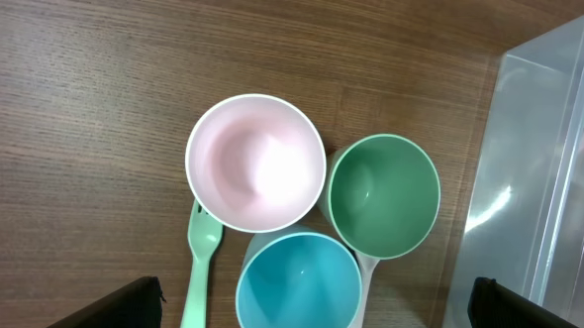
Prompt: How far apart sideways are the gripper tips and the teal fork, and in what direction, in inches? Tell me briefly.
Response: Roughly 3.4 inches left for the teal fork.

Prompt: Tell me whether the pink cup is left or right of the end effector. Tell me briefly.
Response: Easy: left.

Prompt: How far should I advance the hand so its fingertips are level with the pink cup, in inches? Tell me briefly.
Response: About 6.5 inches, forward only.

